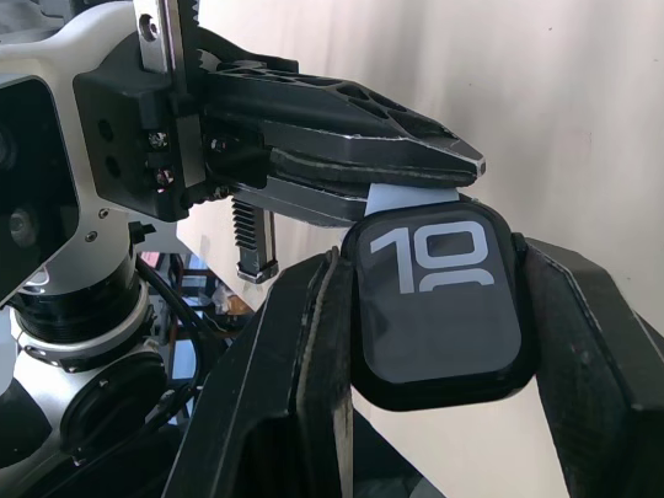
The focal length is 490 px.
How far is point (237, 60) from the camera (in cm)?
13.6
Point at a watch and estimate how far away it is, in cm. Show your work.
Position in the image: (439, 298)
Edges: (423, 206), (449, 406)
Size in the image = √((449 − 423)² + (406 − 206)²) = 202 px
Real size ≈ 3.8 cm
Distance = focal length × real size ÷ size in the image = 490 × 3.8 ÷ 202 = 9.2 cm
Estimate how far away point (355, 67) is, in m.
0.253
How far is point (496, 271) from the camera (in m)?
0.089
